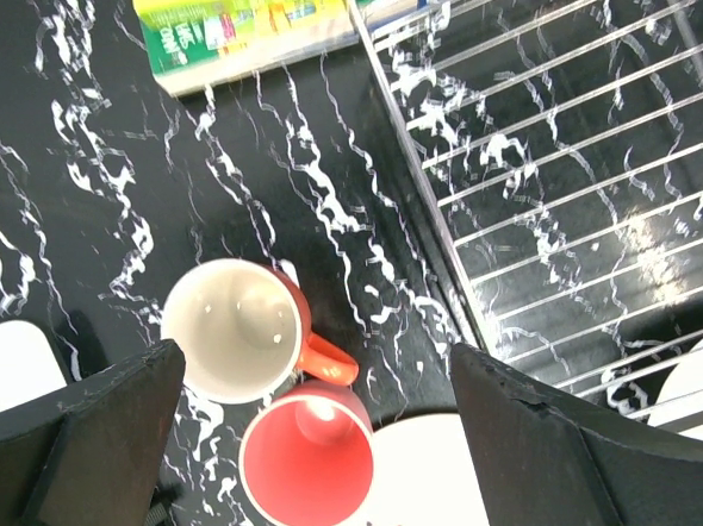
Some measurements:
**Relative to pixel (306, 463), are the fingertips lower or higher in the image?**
higher

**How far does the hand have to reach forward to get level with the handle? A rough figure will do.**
6 centimetres

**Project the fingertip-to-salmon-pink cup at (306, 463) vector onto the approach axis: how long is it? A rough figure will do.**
4 centimetres

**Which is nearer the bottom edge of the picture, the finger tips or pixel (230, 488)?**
pixel (230, 488)

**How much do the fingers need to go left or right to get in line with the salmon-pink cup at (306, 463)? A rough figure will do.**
left by 1 centimetre

